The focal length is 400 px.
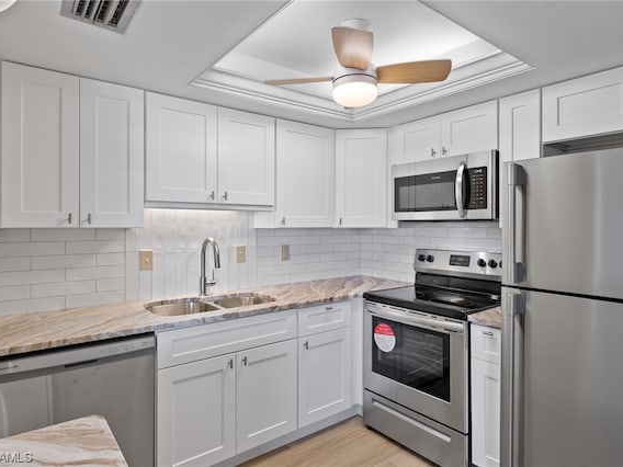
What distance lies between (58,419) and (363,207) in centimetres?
234

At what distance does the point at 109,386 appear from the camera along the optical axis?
187 centimetres

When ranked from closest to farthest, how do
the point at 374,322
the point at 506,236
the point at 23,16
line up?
1. the point at 23,16
2. the point at 506,236
3. the point at 374,322

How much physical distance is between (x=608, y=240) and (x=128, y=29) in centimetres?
206

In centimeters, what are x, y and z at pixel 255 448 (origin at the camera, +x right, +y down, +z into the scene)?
(-34, 130, 242)

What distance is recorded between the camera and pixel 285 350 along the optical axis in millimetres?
2515

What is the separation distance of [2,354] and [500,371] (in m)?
2.18

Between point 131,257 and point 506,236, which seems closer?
point 506,236

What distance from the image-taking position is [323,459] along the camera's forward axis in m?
2.44

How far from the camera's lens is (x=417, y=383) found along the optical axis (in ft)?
8.07

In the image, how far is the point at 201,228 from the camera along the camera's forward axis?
2816 mm

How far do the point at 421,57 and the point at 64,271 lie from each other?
97.5 inches

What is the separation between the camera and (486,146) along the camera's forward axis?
253 cm

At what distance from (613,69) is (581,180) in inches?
32.6

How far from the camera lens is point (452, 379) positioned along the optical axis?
7.39 ft

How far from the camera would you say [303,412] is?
2611 mm

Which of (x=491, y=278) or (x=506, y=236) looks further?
(x=491, y=278)

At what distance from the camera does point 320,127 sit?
315 cm

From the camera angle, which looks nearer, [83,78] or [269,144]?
[83,78]

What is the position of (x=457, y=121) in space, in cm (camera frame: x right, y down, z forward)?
(97, -75, 267)

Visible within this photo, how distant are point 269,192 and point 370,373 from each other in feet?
4.74

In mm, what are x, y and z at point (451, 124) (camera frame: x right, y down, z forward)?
(943, -736, 2716)

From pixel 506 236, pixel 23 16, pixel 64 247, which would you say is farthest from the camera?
pixel 64 247
